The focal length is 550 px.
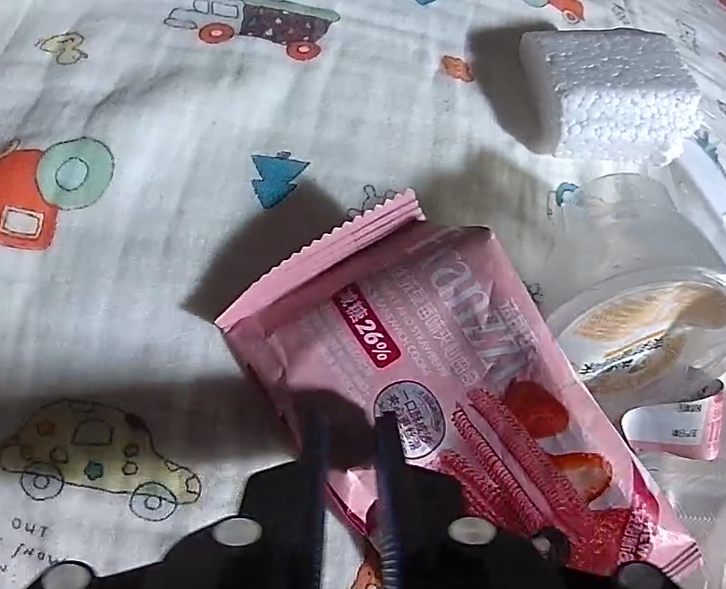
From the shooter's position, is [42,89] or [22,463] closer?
[22,463]

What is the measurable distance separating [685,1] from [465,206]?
0.927ft

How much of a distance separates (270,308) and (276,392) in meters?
0.020

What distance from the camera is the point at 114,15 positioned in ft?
0.504

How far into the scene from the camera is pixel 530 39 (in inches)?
7.37

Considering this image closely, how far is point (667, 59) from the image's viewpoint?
0.573 feet

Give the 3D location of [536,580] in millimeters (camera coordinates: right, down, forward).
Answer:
(25, 40, 68)

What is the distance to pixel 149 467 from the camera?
0.399ft

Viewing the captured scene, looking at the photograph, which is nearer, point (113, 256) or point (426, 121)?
point (113, 256)

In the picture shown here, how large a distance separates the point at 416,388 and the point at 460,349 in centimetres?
1.3

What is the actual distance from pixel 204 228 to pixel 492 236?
0.245ft

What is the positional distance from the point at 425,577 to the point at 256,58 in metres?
0.155

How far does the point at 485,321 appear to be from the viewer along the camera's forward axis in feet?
0.407

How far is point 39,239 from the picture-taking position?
5.00 inches

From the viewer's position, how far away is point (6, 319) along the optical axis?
11.9 centimetres

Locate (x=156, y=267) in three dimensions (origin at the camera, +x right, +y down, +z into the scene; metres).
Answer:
(-0.053, -0.007, 0.136)

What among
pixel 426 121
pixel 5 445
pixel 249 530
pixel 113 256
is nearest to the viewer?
pixel 249 530

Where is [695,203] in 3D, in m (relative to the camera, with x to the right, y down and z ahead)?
(0.152, -0.041, 0.218)

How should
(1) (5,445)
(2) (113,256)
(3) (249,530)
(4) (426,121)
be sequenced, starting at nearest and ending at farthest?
(3) (249,530) < (1) (5,445) < (2) (113,256) < (4) (426,121)

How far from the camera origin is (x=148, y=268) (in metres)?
0.135

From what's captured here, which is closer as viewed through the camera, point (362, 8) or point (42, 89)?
point (42, 89)

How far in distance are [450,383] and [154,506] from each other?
76mm

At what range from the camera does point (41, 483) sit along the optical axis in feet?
0.364
